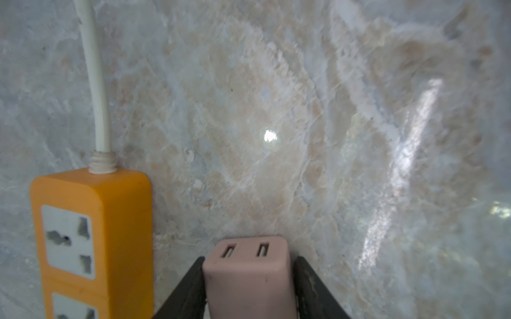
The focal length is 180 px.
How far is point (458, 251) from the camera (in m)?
0.078
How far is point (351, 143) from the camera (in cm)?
8.2
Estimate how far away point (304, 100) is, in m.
0.085
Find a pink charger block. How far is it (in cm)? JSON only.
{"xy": [247, 265], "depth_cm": 7.9}
